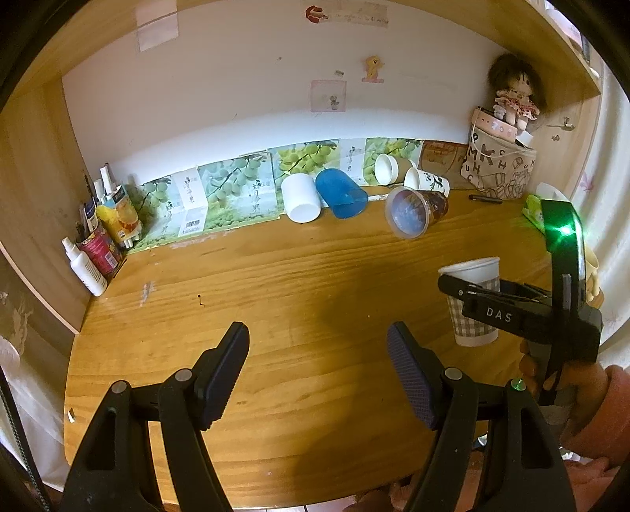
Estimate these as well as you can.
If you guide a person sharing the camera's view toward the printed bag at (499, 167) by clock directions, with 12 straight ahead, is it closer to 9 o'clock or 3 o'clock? 3 o'clock
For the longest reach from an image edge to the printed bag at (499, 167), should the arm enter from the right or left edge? Left
